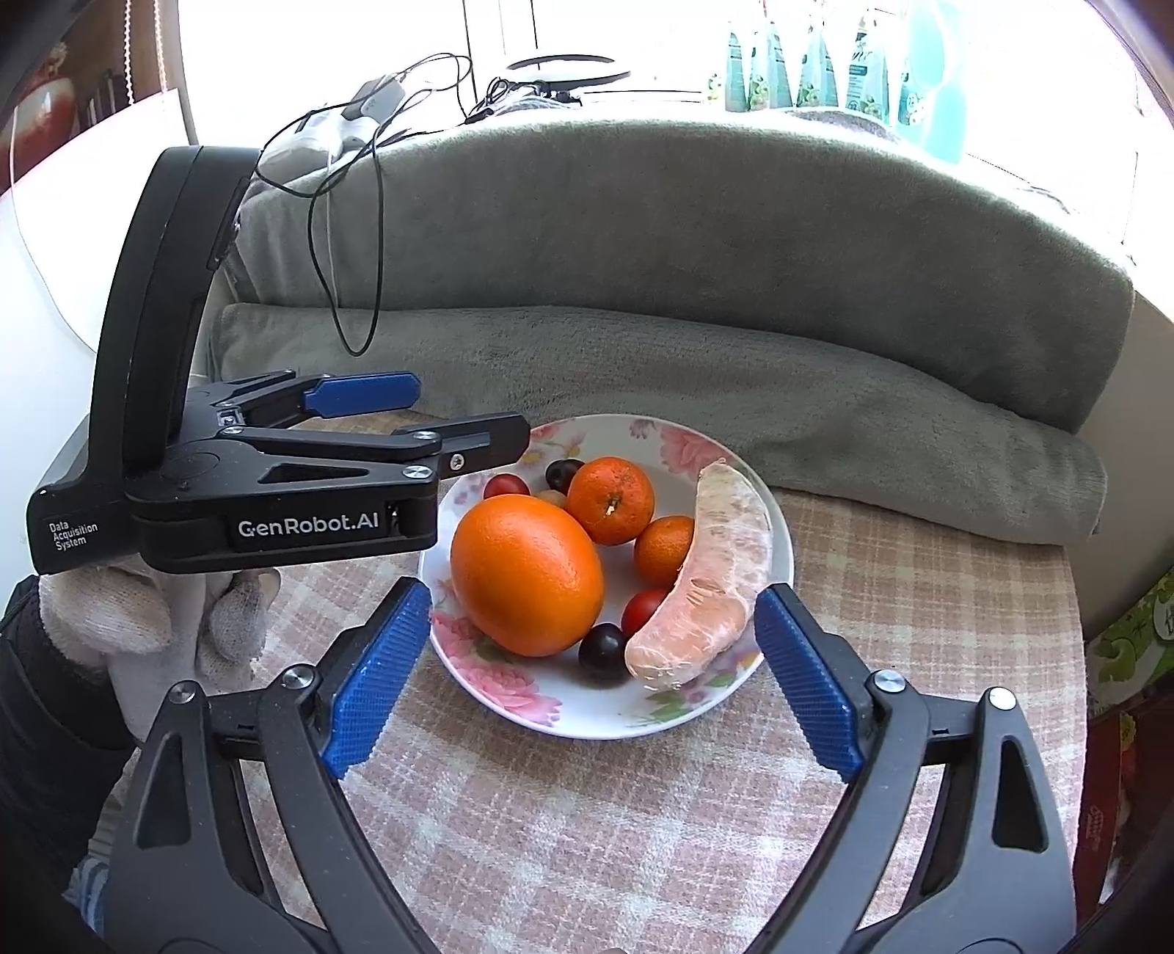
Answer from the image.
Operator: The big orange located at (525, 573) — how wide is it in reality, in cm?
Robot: Close to 7.1 centimeters.
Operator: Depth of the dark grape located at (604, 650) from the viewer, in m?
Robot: 0.178 meters, roughly.
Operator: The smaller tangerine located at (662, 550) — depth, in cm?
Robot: Looks like 20.0 centimeters.
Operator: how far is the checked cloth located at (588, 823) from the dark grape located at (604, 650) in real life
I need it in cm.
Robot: ~8.0 centimeters
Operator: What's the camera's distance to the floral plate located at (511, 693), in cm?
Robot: The camera is 16.7 centimeters from the floral plate located at (511, 693).
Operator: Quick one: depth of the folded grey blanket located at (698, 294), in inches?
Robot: It's 9.9 inches away.
